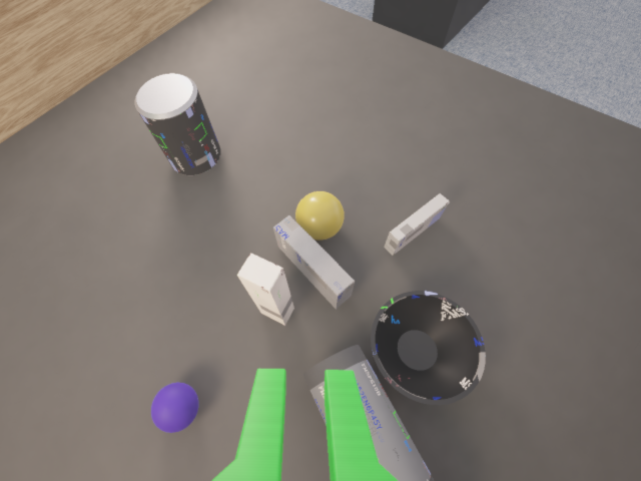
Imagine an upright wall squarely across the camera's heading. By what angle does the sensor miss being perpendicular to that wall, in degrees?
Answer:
27 deg
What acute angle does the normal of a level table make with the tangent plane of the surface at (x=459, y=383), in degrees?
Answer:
34 deg
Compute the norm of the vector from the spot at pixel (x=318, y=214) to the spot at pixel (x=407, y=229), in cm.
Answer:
9.7 cm
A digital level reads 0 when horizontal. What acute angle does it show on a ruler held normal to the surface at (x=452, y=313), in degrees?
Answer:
33 deg
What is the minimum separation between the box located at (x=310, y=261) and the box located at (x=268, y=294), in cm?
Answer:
3.4 cm
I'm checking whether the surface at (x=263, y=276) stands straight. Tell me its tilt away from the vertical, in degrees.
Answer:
90 deg
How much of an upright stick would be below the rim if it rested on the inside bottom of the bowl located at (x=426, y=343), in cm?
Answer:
3.5 cm
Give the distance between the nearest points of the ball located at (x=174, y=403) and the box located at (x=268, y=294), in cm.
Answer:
9.9 cm
